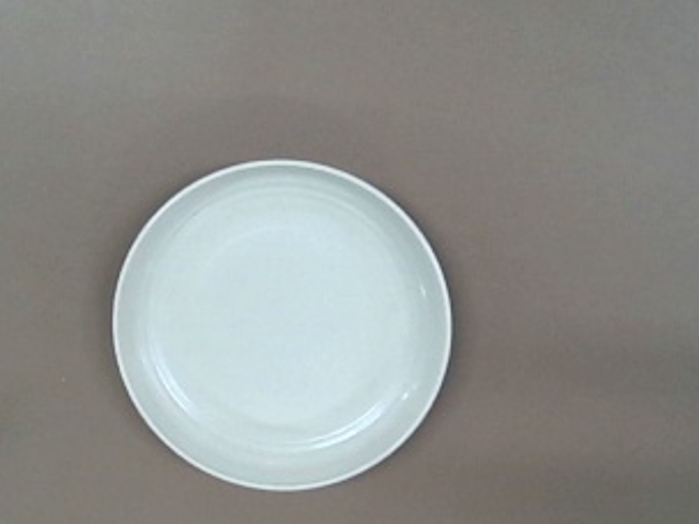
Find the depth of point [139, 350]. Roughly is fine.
It's roughly 21 inches from the lens.
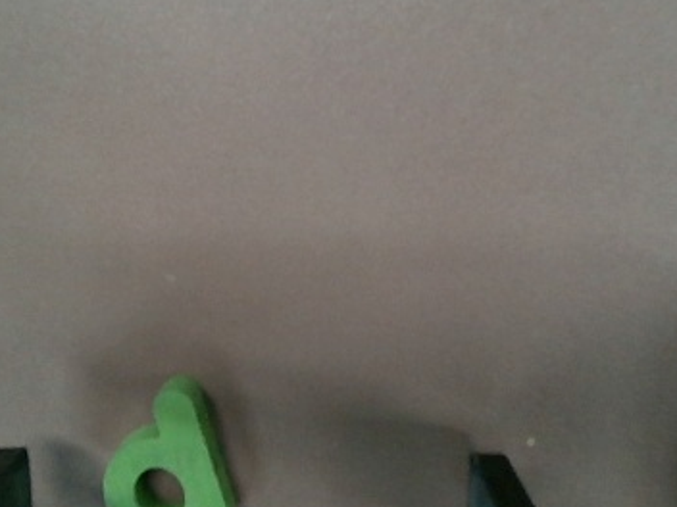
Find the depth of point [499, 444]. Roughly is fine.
It's roughly 6 inches from the lens.
